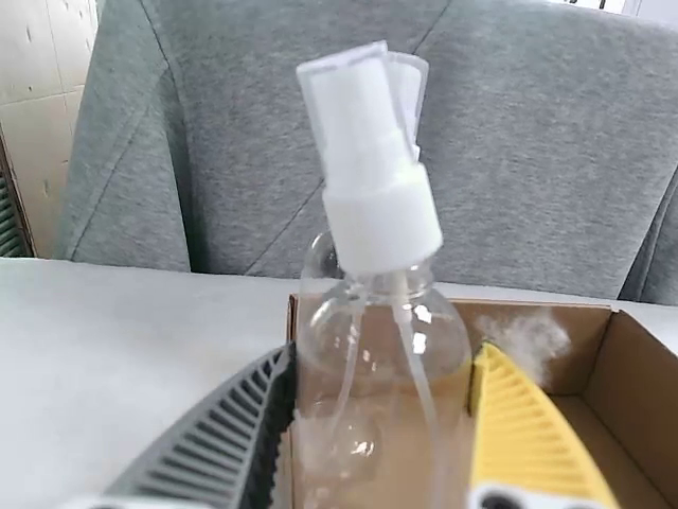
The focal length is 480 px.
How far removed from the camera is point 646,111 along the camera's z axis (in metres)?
0.282

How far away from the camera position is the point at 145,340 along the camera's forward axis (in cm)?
25.0

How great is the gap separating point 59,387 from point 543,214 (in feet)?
0.947

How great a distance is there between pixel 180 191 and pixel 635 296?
351 mm

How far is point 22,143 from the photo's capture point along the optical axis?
0.886 meters

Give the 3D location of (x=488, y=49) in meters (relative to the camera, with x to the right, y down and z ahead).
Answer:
(0.079, -0.110, 0.257)

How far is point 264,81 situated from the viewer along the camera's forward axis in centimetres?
27.2

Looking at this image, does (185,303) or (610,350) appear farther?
(185,303)

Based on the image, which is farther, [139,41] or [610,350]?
[139,41]

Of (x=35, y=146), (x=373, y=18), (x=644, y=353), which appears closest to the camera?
(x=644, y=353)

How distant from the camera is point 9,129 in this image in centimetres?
84.4

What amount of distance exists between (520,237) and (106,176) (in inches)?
10.51

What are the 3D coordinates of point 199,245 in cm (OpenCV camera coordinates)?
(-9.8, -0.7, 33.5)

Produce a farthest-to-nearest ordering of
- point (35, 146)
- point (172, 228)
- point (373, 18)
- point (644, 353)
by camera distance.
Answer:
point (35, 146)
point (172, 228)
point (373, 18)
point (644, 353)

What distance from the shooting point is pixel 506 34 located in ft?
0.833

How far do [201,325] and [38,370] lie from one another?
7.9 centimetres

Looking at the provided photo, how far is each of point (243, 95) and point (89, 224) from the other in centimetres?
12.9

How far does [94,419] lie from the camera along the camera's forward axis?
19.9 centimetres

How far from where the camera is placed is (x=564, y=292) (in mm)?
349

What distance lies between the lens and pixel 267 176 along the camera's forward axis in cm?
29.7

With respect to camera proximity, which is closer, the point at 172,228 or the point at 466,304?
the point at 466,304

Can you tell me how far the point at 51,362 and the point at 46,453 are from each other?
0.058m

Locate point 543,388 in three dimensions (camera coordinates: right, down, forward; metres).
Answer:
(0.103, 0.067, 0.243)
